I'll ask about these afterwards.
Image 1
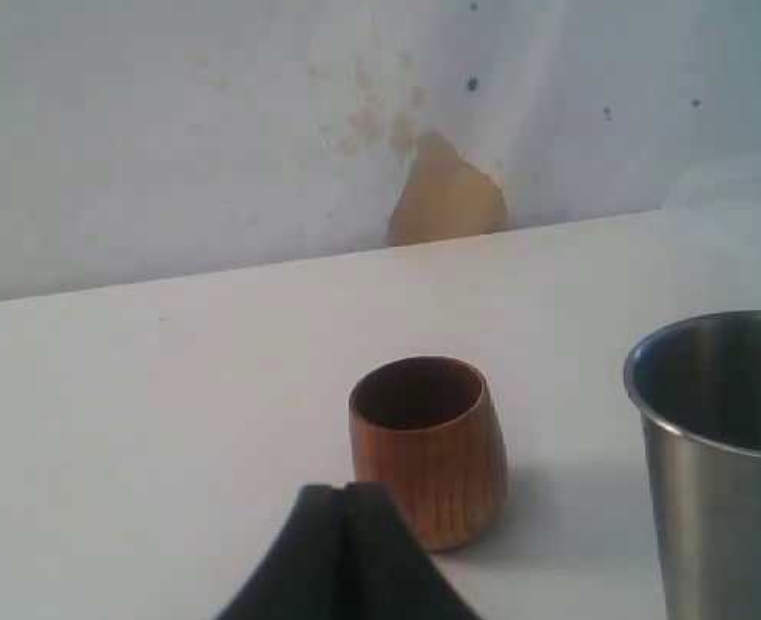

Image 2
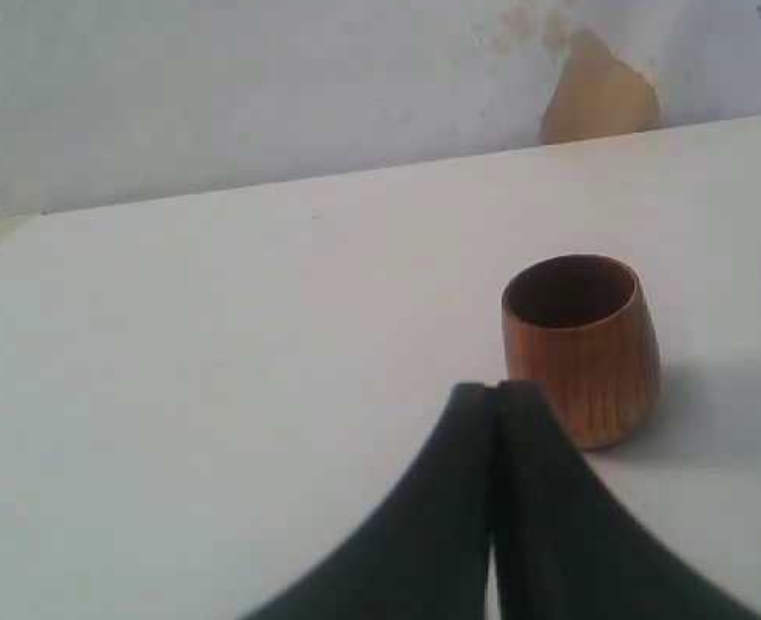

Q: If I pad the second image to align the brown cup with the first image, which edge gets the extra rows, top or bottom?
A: Top.
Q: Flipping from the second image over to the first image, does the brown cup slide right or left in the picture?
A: Left.
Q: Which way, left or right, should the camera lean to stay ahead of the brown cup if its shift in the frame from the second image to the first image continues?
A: Left.
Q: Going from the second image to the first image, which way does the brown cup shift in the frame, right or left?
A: Left.
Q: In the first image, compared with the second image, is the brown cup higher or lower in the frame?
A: Lower.
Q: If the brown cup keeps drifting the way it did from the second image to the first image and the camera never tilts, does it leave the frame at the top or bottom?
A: Bottom.
